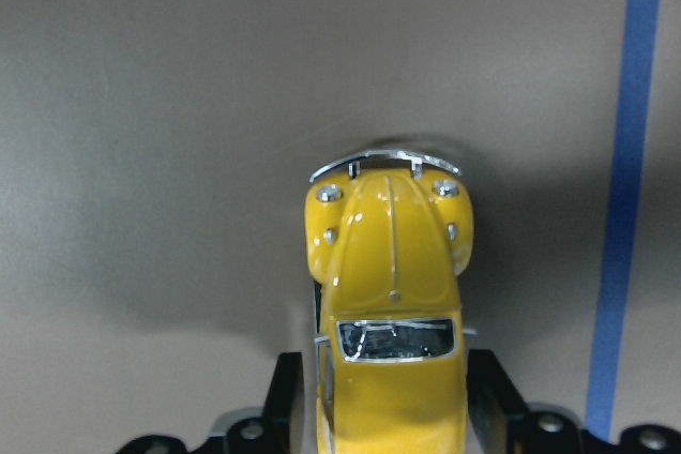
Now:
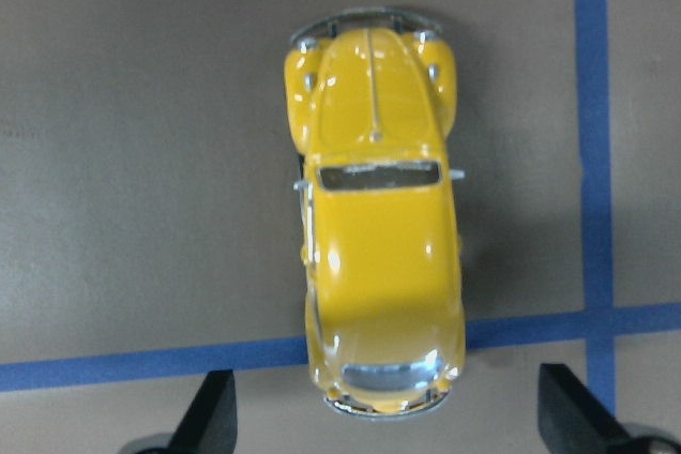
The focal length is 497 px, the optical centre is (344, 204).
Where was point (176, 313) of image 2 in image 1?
out of view
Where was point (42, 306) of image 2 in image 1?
out of view
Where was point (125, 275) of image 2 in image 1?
out of view
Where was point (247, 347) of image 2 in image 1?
out of view
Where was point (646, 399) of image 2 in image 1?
out of view
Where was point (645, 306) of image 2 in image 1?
out of view
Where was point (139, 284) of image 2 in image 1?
out of view
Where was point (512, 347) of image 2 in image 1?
out of view
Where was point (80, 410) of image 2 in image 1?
out of view
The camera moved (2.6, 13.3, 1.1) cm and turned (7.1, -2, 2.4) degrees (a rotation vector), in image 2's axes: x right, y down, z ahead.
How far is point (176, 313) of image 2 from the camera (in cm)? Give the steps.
Match in image 1: out of view, so can't triangulate
Estimated depth: about 16.8 cm
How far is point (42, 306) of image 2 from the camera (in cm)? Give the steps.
Match in image 1: out of view, so can't triangulate
Estimated depth: about 16.7 cm
